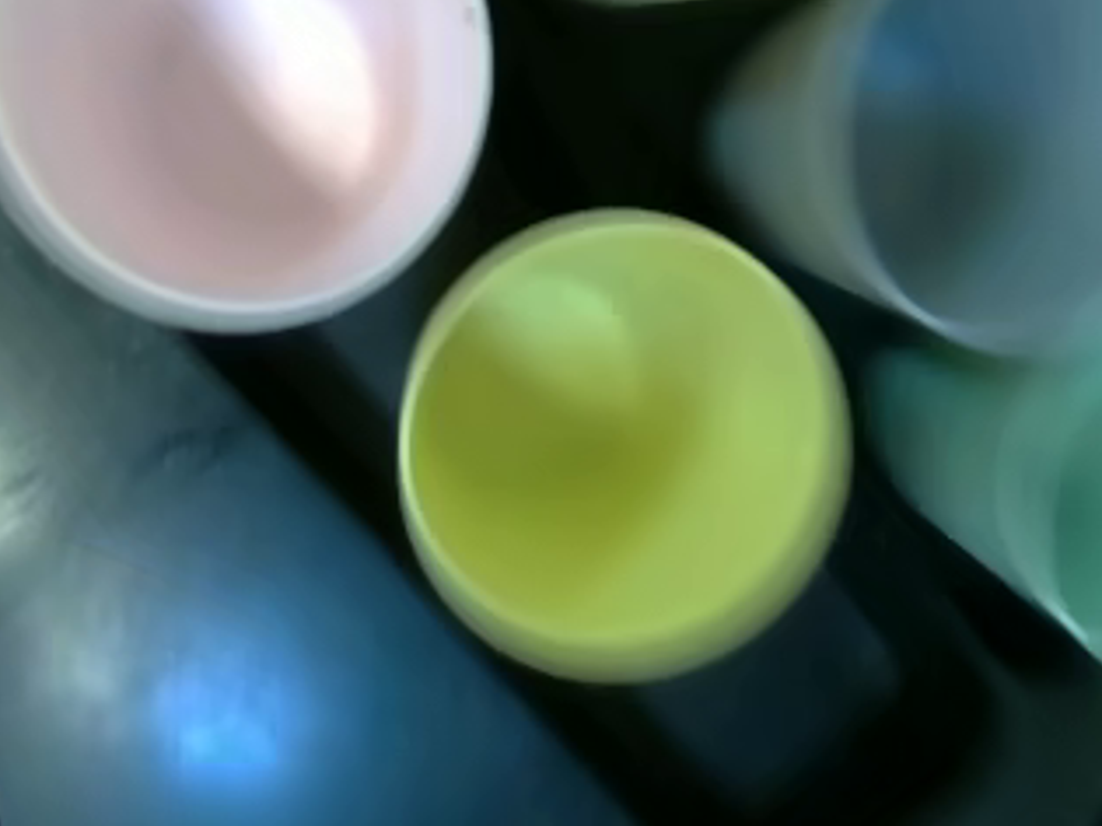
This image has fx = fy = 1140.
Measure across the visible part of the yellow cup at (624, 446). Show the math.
True size ≈ 7.5 cm
Edges: (624, 211), (624, 680)
Apparent size = 680 − 211 = 469 px
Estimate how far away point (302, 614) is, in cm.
26.7
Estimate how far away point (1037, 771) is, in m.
0.306
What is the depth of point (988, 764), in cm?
30.4
